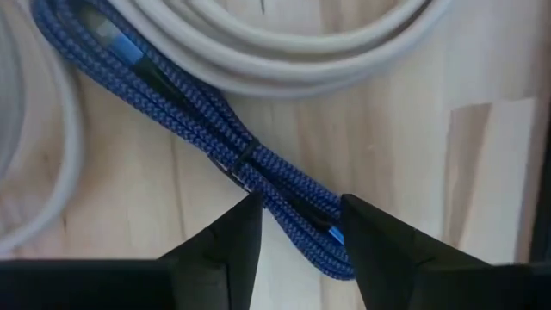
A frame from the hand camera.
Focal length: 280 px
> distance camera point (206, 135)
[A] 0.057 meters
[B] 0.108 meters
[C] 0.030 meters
[B]
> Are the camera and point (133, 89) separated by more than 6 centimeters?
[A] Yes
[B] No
[A]
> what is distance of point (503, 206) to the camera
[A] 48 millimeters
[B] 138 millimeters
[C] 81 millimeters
[B]
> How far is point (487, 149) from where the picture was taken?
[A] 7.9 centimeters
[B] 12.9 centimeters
[B]
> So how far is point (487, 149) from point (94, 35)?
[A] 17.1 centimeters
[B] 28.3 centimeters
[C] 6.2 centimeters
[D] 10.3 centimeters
[A]
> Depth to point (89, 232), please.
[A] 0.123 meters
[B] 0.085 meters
[A]
